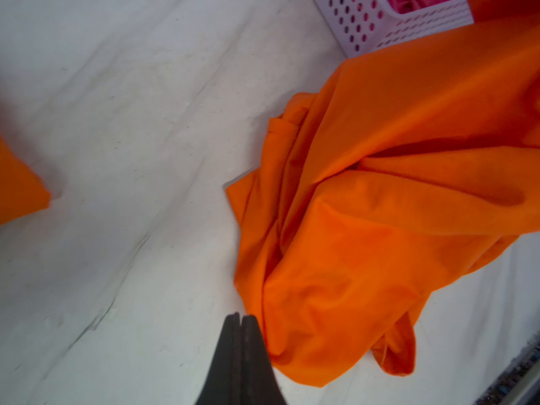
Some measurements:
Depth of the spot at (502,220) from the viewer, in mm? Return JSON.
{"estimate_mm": 140}

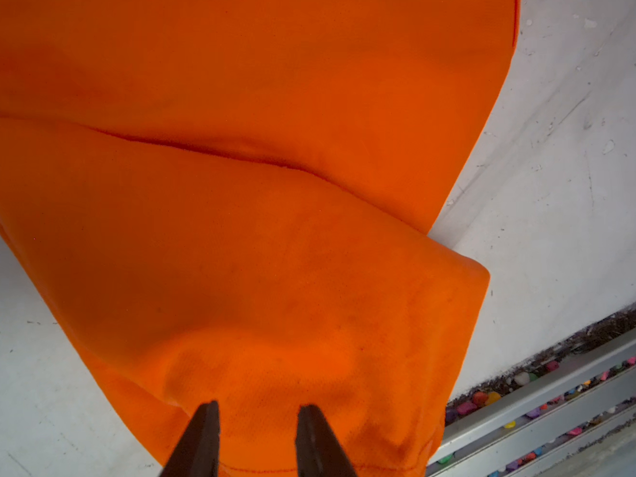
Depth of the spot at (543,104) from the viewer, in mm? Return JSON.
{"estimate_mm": 227}

